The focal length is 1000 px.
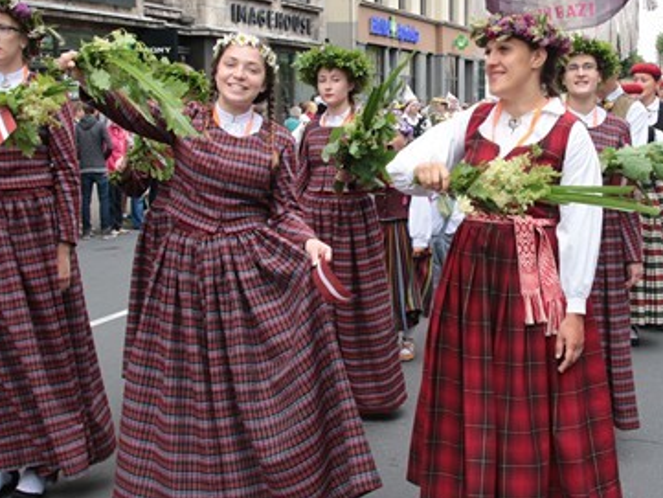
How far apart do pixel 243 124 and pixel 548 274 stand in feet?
5.05

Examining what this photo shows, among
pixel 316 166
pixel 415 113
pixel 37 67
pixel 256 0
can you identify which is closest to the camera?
pixel 37 67

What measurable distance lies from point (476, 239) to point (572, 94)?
9.65 ft

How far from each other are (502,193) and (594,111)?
10.2ft

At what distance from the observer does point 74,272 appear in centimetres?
511

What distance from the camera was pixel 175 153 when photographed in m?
4.46

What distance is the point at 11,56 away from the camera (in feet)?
16.7

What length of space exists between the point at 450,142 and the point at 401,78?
345 mm

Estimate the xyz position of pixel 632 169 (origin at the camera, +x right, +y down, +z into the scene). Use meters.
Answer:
(1.24, -0.32, 4.02)

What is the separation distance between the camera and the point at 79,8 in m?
21.5

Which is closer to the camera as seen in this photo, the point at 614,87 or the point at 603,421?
the point at 603,421

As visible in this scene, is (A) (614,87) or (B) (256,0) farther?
(B) (256,0)

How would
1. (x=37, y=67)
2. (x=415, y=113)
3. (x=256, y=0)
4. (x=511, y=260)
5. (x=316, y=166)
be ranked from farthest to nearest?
(x=256, y=0)
(x=415, y=113)
(x=316, y=166)
(x=37, y=67)
(x=511, y=260)

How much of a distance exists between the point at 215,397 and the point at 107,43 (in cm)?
155

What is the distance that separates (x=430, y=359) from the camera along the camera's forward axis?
13.1ft

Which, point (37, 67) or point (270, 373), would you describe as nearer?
point (270, 373)

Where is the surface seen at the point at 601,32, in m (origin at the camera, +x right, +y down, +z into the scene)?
(2.90, -2.34, 10.53)

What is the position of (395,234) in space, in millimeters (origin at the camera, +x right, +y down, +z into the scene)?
(465, -105, 7197)

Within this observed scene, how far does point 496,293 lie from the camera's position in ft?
12.5

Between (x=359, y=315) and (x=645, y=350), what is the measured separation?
295cm

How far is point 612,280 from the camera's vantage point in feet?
18.0

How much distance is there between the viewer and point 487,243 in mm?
3841

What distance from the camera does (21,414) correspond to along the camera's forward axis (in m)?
4.84
